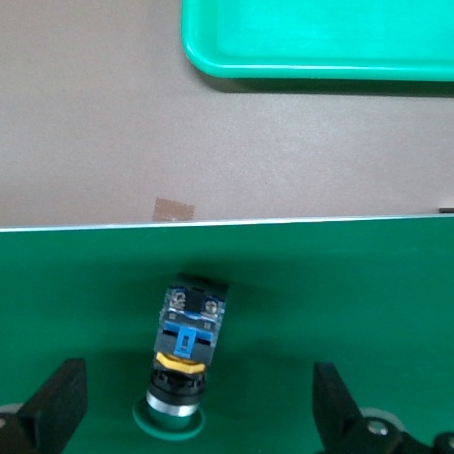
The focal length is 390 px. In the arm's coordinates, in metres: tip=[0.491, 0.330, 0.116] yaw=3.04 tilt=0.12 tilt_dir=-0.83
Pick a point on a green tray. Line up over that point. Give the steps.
Green tray: pixel (404, 34)
Spot straight below the gripper: (211, 348)
Gap right in the image: about 0.124 m
Gap up in the image: about 0.190 m
Image right, in the arm's axes = (cos(yaw), sin(yaw)) = (cos(3.04), sin(3.04)) = (-0.995, 0.101)
Image up, in the arm's axes = (-sin(yaw), cos(yaw)) = (-0.101, -0.995)
Move = gap right * image right + gap up * image up = 0.124 * (-0.995, 0.101) + 0.190 * (-0.101, -0.995) = (-0.143, -0.177) m
Goal = tip + move = (0.491, 0.330) + (-0.143, -0.177) = (0.348, 0.153) m
Length of the move = sqrt((-0.143)^2 + (-0.177)^2) = 0.228 m
Already lined up (within 0.02 m)? 0.228 >= 0.02, so no
